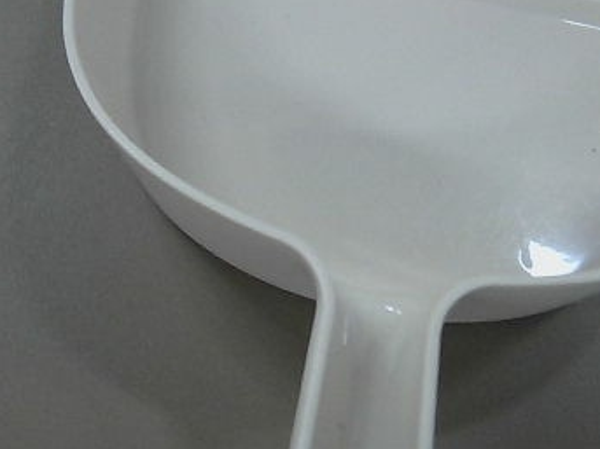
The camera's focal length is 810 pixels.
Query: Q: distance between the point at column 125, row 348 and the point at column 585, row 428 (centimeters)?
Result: 14.6 centimeters.
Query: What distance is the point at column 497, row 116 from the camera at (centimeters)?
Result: 29.3 centimeters.
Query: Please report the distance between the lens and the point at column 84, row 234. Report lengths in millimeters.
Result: 269 millimeters.
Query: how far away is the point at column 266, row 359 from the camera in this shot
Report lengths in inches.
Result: 10.1 inches.
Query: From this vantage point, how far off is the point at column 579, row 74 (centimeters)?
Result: 30.2 centimeters.
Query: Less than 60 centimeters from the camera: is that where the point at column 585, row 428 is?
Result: Yes.
